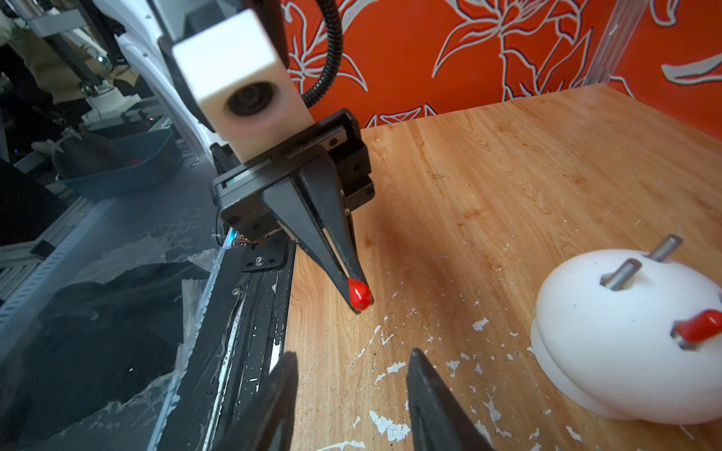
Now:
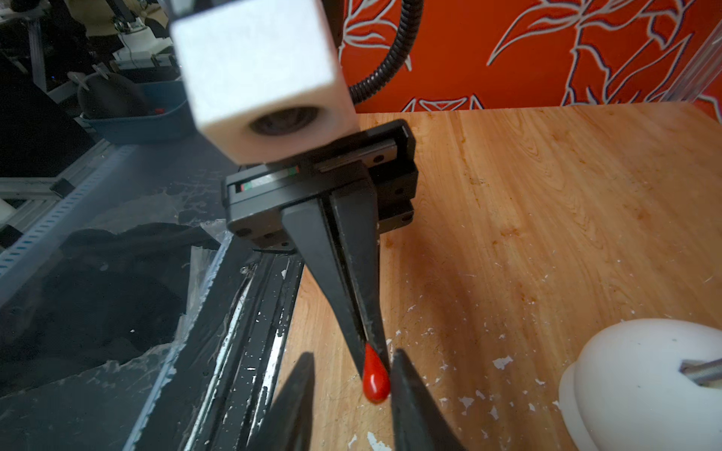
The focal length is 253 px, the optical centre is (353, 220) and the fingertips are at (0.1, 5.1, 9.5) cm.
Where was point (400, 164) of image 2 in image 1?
[351, 143]
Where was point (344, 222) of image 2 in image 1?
[312, 187]
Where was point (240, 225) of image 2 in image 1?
[230, 213]
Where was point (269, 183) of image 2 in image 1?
[248, 175]
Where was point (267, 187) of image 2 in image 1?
[248, 178]
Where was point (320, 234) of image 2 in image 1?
[295, 202]
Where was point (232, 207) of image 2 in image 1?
[221, 199]
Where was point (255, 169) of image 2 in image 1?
[235, 169]
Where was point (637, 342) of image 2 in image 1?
[571, 272]
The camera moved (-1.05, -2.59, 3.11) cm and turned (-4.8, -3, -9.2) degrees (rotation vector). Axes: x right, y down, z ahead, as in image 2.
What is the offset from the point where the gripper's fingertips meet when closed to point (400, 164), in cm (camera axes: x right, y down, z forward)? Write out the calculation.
Match in image 1: (351, 143)
Lens distortion: small, but non-square pixels can throw off triangulation
Depth ≈ 13.5 cm
Right of the camera ≈ 2.5 cm
Down from the camera ≈ -2.8 cm
From the fingertips = (right, down, depth) − fingertips = (2.5, -2.8, 13.5) − (0.1, 5.1, 9.5) = (2.4, -7.9, 4.0) cm
Between the fingers? no
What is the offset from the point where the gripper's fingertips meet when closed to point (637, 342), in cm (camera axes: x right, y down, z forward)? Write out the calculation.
Match in image 1: (571, 272)
Lens distortion: small
Corrected for the turn = (571, 272) rotated by (4.8, 3, 9.2) degrees = (580, 288)
Shift in x = 580 − 637 = -57 px
Pixels from centre = 580 − 353 = 227 px
Depth = (focal length × move right − pixels from centre × move ahead) / shift = (253 × (-1.05) − 227 × 3.11) / (-57) = (-265.65 − 705.97) / (-57) = -971.62 / (-57) = 17.0 cm
Right of the camera ≈ 19.1 cm
Down from the camera ≈ 7.7 cm
From the fingertips = (right, down, depth) − fingertips = (19.1, 7.7, 17.0) − (0.1, 5.1, 9.5) = (19.0, 2.6, 7.5) cm
Between the fingers? no
